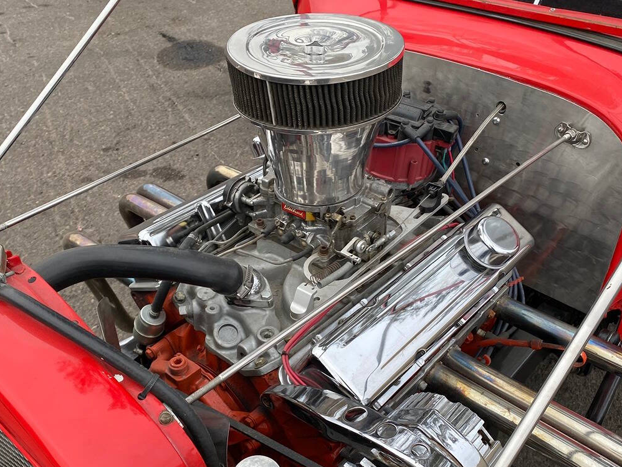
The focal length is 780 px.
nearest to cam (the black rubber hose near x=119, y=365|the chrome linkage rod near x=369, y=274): The black rubber hose
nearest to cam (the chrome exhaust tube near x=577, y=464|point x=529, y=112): The chrome exhaust tube near x=577, y=464
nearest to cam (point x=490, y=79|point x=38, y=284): Point x=38, y=284
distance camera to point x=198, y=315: 124.2 centimetres
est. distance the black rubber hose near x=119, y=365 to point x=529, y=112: 85.9 centimetres
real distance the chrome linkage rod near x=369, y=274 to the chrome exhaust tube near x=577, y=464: 40.1 centimetres
